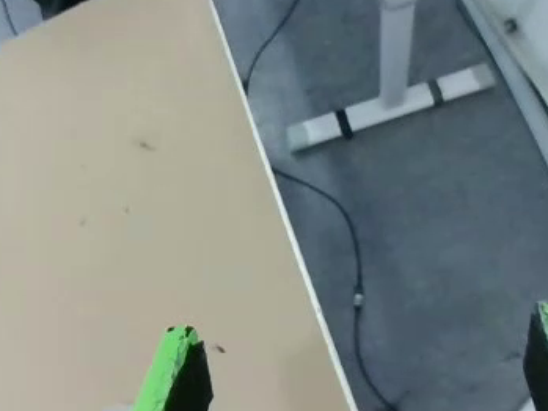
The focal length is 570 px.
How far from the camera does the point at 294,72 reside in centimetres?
136.5

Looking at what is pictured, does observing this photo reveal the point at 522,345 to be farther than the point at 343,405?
Yes

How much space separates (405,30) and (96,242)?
819 mm

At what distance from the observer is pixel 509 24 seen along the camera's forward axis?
4.059ft

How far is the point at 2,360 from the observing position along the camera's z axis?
34.9 cm

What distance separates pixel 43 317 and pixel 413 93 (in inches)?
43.49

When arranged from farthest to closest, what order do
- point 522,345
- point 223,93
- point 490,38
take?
point 490,38
point 522,345
point 223,93

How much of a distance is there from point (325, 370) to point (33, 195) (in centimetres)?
23.0

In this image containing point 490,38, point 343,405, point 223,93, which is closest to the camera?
point 343,405

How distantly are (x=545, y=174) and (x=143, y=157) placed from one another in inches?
42.48

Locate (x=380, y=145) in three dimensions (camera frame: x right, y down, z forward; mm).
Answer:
(244, -138, 1279)

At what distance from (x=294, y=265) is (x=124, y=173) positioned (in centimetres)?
12.9

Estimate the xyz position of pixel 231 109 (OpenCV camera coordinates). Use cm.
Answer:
(-2.8, -6.2, 36.5)

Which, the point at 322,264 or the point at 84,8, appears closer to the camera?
the point at 84,8

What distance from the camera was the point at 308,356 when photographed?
0.317 m

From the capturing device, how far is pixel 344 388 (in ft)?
1.017

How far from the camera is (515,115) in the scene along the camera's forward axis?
1236 mm

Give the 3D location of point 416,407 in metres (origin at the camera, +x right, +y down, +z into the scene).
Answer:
(0.294, 0.425, 1.114)

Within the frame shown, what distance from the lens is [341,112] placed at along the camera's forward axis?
4.286 ft

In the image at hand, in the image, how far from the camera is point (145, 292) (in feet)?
1.129

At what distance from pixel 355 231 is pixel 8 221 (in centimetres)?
93.8

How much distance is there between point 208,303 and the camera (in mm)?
336

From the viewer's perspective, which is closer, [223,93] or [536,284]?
[223,93]
